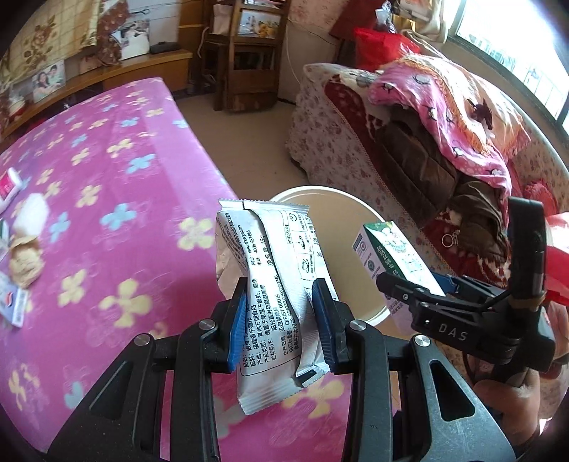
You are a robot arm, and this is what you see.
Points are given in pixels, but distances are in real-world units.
1. Measure the spot at pixel column 349, row 257 to the spot at pixel column 231, row 69, straight line. Tell me briefly.
About 115 cm.
2. Which object, the spot at pixel column 231, row 69 or the spot at pixel column 313, row 287, has more distance to the camera? Answer in a sentence.
That would be the spot at pixel column 231, row 69.
3. Is the spot at pixel column 335, row 123 at less than 41 cm from the camera? True or false?
False.
4. Estimate how far from the lens the spot at pixel column 294, row 174 is. Tell me briefly.
Looks like 96 cm.
5. How far does the spot at pixel column 161, row 364 lie from the point of view of this shot? Answer in a sentence.
The spot at pixel column 161, row 364 sits about 6 cm away.
6. what is distance of the spot at pixel column 206, row 92 to the camera
Tell me briefly.
Maybe 134 cm.
7. What's the depth to the spot at pixel column 349, row 257? Tell me briefly.
Looks like 48 cm.
